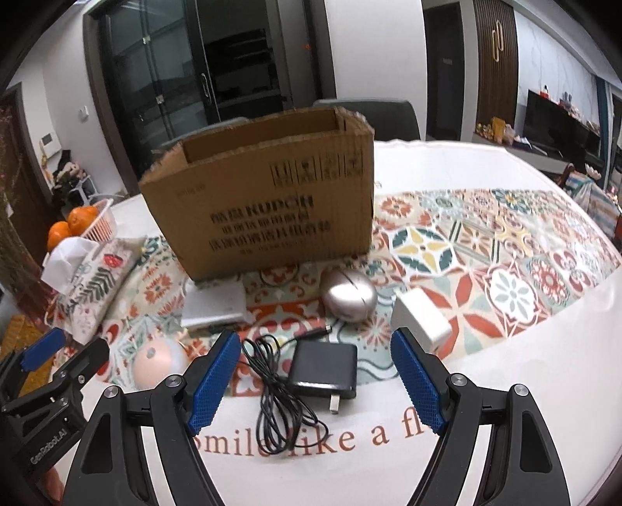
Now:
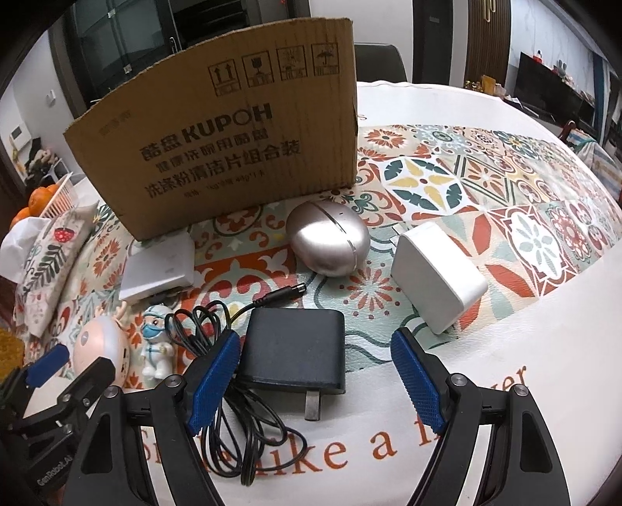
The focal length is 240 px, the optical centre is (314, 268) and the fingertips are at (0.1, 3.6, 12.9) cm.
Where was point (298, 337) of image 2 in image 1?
[328, 359]
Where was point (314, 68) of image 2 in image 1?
[345, 171]
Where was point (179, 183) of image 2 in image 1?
[237, 243]
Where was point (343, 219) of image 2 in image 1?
[359, 282]
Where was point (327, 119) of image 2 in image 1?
[351, 207]
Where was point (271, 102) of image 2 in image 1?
[313, 194]
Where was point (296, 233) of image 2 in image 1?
[327, 291]
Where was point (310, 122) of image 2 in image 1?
[340, 209]
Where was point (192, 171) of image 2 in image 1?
[249, 236]
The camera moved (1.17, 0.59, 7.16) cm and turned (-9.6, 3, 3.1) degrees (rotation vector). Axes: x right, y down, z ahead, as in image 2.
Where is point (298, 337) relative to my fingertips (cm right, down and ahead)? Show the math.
Match in image 1: (328, 359)
Lens distortion: too large to triangulate
Estimated depth ≈ 11.1 cm
Right of the camera = (x − centre x) × depth / focal length = (298 − 314) × 11.1 / 240 = -0.7 cm
Down from the camera = (y − centre y) × depth / focal length = (337 − 268) × 11.1 / 240 = 3.2 cm
From the fingertips = (right, down, depth) − fingertips = (-0.7, 3.2, 11.1) − (0.1, 3.6, 12.9) = (-0.8, -0.4, -1.8) cm
Is that point where the fingertips would close? yes
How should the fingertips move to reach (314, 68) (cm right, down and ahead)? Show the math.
Match in image 1: (345, 171)
Lens distortion: too large to triangulate
Estimated depth ≈ 11.1 cm
Right of the camera ≈ 0.0 cm
Down from the camera ≈ -12.4 cm
From the fingertips = (right, down, depth) − fingertips = (0.0, -12.4, 11.1) − (0.1, 3.6, 12.9) = (-0.1, -16.0, -1.8) cm
Is that point where the fingertips would close? no
